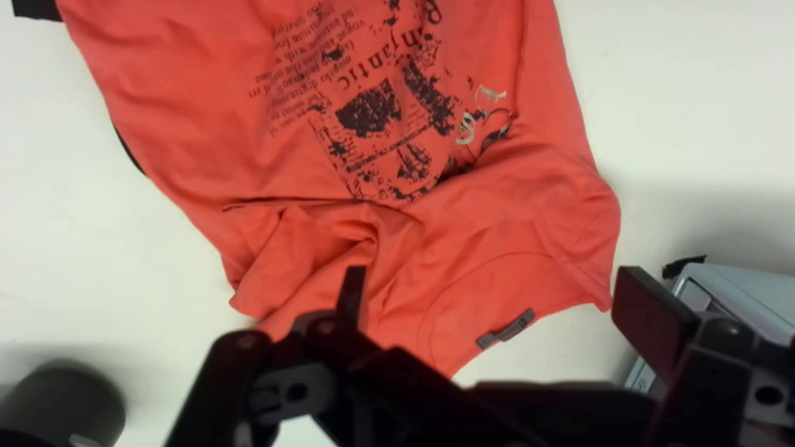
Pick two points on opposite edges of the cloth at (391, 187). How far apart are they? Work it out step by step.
Actual size: about 36.7 cm
Edge pixels: (159, 187), (608, 187)
Size in pixels = 608 - 159 = 449 px
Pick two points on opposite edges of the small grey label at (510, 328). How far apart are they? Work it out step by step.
Actual size: about 6.6 cm
Edge pixels: (478, 347), (535, 314)
Size in pixels = sqrt((535 - 478)^2 + (347 - 314)^2) = 66 px
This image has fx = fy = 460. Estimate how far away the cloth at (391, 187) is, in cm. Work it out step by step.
Distance from the camera = focal length * actual size / size in pixels = 460 * 36.7 / 449 = 37.6 cm
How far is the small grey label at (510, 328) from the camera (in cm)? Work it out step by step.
Distance from the camera = focal length * actual size / size in pixels = 460 * 6.6 / 66 = 46.0 cm
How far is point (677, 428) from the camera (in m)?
0.074
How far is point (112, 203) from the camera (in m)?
0.389
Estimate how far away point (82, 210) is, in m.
0.389
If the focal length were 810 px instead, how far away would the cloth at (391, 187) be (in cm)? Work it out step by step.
Distance from the camera = focal length * actual size / size in pixels = 810 * 36.7 / 449 = 66.2 cm
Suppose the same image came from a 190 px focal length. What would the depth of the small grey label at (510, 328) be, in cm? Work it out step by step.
Distance from the camera = focal length * actual size / size in pixels = 190 * 6.6 / 66 = 19.0 cm
